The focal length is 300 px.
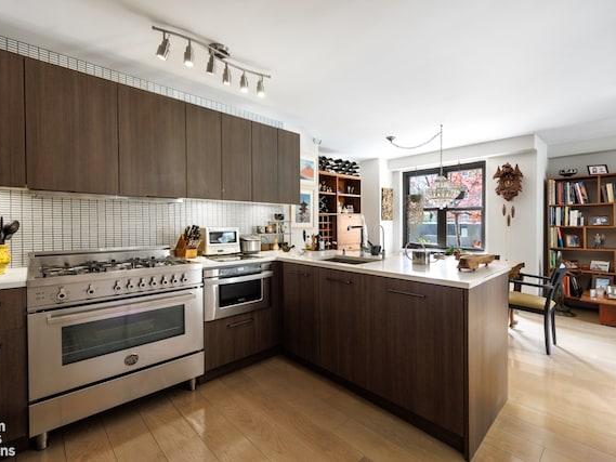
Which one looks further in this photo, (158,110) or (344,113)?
(344,113)

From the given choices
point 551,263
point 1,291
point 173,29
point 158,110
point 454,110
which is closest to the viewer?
point 1,291

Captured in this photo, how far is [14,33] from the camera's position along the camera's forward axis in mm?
1918

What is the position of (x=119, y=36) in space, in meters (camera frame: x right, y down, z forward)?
(-1.19, -1.23, 1.95)

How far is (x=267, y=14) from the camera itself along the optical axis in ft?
5.65

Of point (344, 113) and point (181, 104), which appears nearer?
point (181, 104)

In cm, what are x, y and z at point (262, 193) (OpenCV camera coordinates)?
(-45, -38, 304)

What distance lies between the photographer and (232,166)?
2.81 meters

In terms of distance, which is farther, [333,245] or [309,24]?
[333,245]

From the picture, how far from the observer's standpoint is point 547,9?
1635 mm

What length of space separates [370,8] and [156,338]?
7.87ft

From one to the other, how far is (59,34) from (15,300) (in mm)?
1625

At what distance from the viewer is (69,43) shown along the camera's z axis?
2043mm

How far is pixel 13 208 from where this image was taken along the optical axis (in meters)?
2.07

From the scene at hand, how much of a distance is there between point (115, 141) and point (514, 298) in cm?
382

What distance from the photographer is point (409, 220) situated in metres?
5.64

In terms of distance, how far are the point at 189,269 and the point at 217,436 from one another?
3.45 feet

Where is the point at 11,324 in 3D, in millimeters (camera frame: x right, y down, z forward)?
(-1525, 480, 1594)

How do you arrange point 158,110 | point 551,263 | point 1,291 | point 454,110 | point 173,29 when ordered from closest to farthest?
point 1,291 → point 173,29 → point 158,110 → point 454,110 → point 551,263

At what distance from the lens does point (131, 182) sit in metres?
2.26

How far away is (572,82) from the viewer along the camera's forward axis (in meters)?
2.50

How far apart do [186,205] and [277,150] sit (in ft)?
3.45

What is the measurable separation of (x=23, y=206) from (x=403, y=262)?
2.67 metres
